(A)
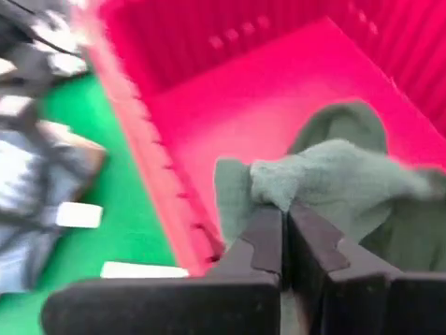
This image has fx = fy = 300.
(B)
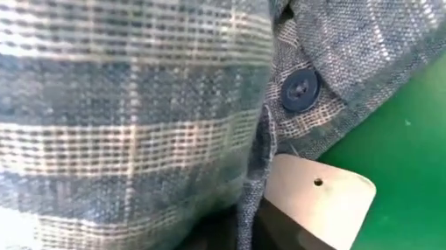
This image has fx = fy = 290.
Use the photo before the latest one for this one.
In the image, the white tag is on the left.
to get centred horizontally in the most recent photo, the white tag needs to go left.
